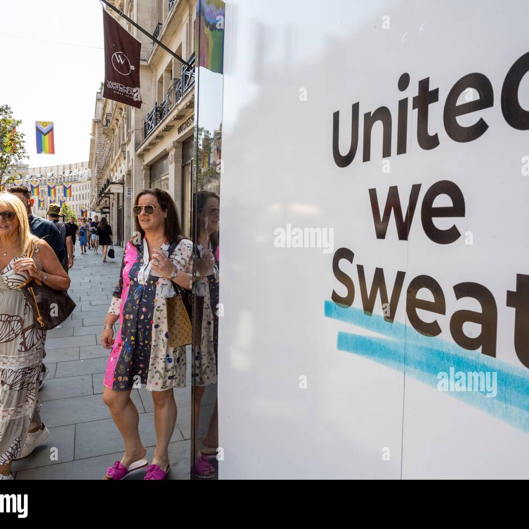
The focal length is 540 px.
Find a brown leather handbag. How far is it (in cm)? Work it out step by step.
Pixel: (46, 301)
Opposite edges: (26, 253), (60, 323)
Apparent span = √((60 - 26)² + (323 - 253)²) = 78 px
Real span ≈ 38.5 cm
Depth = focal length · real span / apparent span = 540 · 38.5 / 78 = 266.5 cm
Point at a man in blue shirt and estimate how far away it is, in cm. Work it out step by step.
Pixel: (45, 234)
Opposite edges: (25, 186), (42, 385)
Apparent span = √((42 - 25)² + (385 - 186)²) = 200 px
Real span ≈ 139.1 cm
Depth = focal length · real span / apparent span = 540 · 139.1 / 200 = 375.6 cm
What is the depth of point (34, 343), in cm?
263.9
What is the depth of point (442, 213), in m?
1.213
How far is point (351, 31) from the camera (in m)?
1.433
